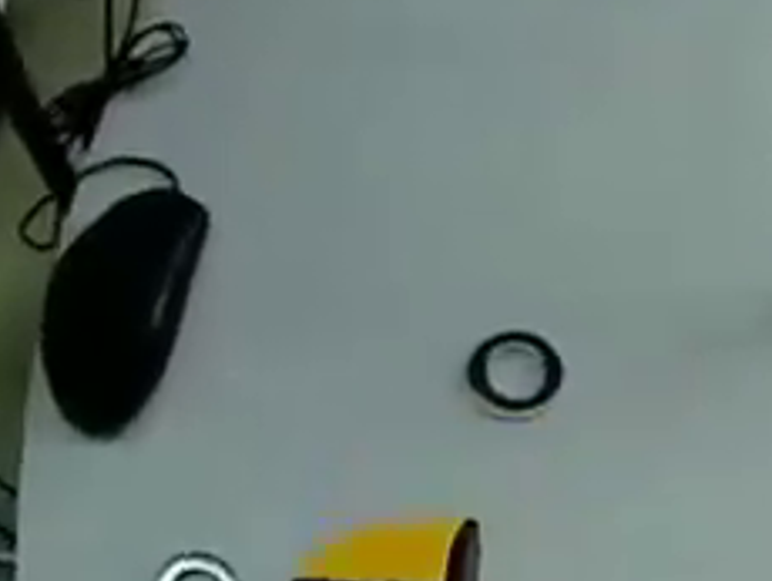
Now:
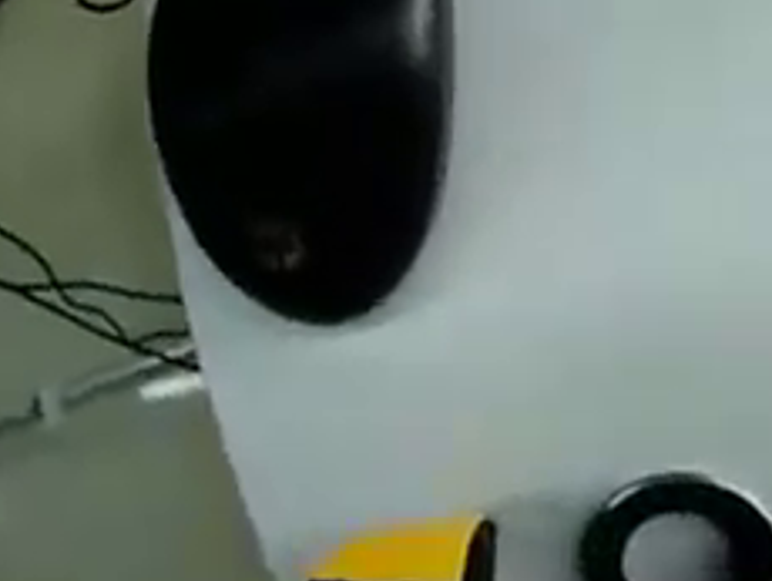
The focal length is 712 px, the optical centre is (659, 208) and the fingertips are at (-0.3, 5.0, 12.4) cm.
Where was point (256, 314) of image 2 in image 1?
[61, 428]
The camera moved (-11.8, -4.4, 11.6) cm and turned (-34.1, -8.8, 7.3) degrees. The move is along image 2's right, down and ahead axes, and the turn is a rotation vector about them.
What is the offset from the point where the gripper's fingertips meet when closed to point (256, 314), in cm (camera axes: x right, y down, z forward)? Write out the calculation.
In image 1: (61, 428)
Lens distortion: too large to triangulate
Estimated depth ~ 13.9 cm
Right of the camera ~ -9.0 cm
Down from the camera ~ 2.3 cm
Offset = (right, down, depth) - fingertips = (-9.0, 2.3, 13.9) - (-0.3, 5.0, 12.4) = (-8.7, -2.7, 1.5) cm
If I closed now, would that point be between the fingertips? no
